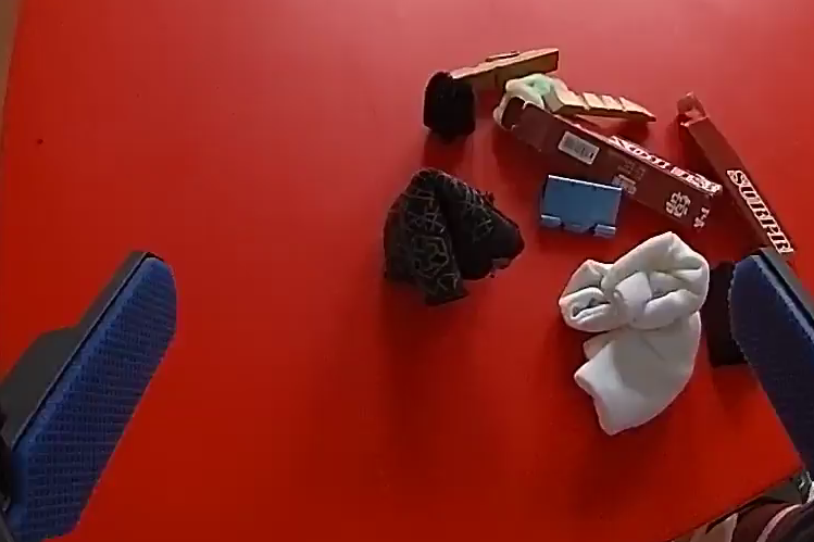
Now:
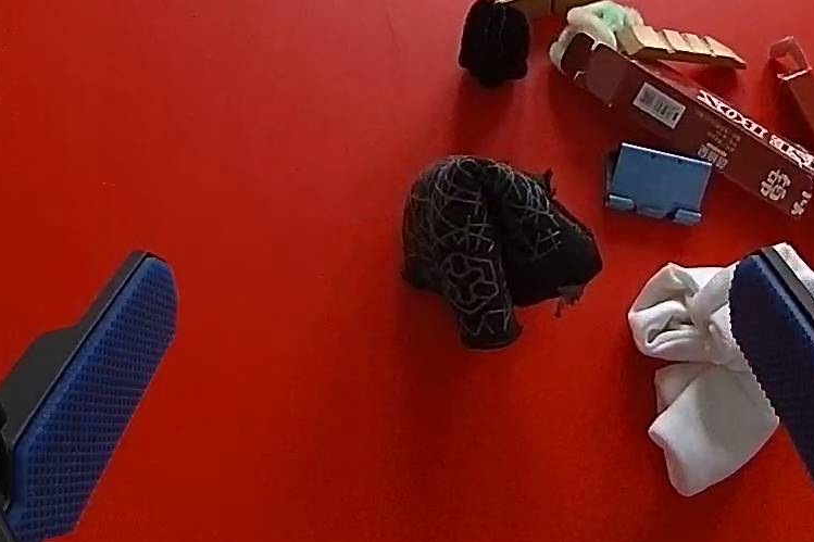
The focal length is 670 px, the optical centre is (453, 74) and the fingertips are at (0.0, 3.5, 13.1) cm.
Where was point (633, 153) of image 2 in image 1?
[557, 183]
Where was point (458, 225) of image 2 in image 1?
[419, 214]
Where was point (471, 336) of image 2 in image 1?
[430, 295]
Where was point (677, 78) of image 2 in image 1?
[593, 128]
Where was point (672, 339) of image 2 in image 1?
[593, 313]
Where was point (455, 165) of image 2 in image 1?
[416, 175]
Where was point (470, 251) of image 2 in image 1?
[427, 232]
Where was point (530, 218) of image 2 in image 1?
[469, 211]
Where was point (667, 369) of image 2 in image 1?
[593, 339]
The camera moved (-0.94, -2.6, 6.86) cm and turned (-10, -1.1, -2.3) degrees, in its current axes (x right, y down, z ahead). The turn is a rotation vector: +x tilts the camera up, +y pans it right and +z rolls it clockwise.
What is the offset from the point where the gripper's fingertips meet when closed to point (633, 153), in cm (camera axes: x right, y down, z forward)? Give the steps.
Same point in image 1: (557, 183)
Lens distortion: small
With the camera's turn undone = (557, 183) rotated by (10, 1.1, 2.3) degrees = (567, 70)
Parallax in y = 70 - 153 = -83 px
Pixels from centre = 70 - 74 = -4 px
Depth = (focal length × move down - pixels from centre × move ahead) / parallax = (670 × (-2.6) - (-4) × 6.86) / (-83) = (-1742 - (-27.44)) / (-83) = -1714.56 / (-83) = 20.7 cm
Right of the camera ≈ 5.7 cm
Down from the camera ≈ 2.5 cm
Offset = (right, down, depth) - fingertips = (5.7, 2.5, 20.7) - (0.0, 3.5, 13.1) = (5.7, -1.0, 7.6) cm
If I closed now, would that point be between the fingertips? no
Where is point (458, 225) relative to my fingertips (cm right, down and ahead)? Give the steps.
Same point in image 1: (419, 214)
Lens distortion: small
With the camera's turn undone = (419, 214) rotated by (10, 1.1, 2.3) degrees = (429, 94)
Parallax in y = 94 - 225 = -131 px
Pixels from centre = 94 - 74 = 20 px
Depth = (focal length × move down - pixels from centre × move ahead) / parallax = (670 × (-2.6) - 20 × 6.86) / (-131) = (-1742 - 137.2) / (-131) = -1879.2 / (-131) = 14.3 cm
Right of the camera = (x - centre x) × depth / focal length = (458 - 453) × 14.3 / 670 = 0.1 cm
Down from the camera = (y - centre y) × depth / focal length = (225 - 74) × 14.3 / 670 = 3.2 cm
Offset = (right, down, depth) - fingertips = (0.1, 3.2, 14.3) - (0.0, 3.5, 13.1) = (0.1, -0.3, 1.2) cm
If I closed now, would that point be between the fingertips? maybe
